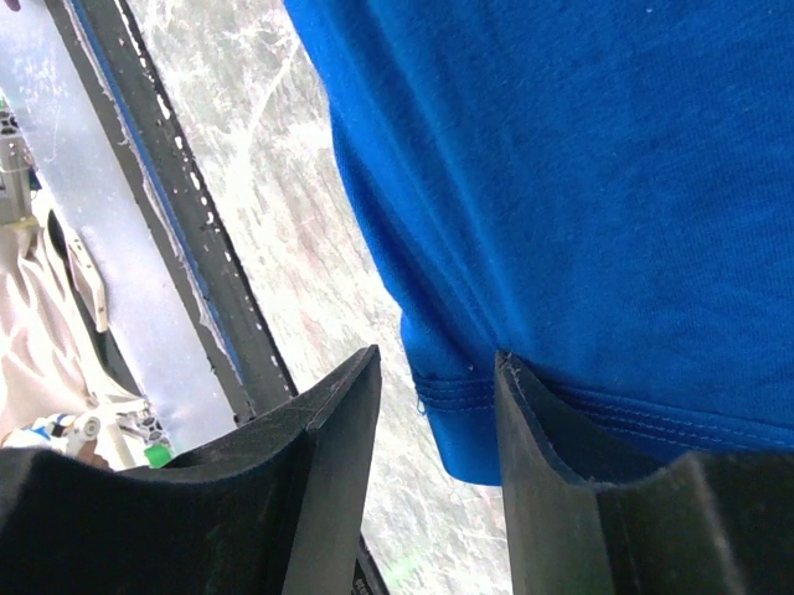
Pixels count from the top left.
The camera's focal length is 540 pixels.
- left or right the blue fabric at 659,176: right
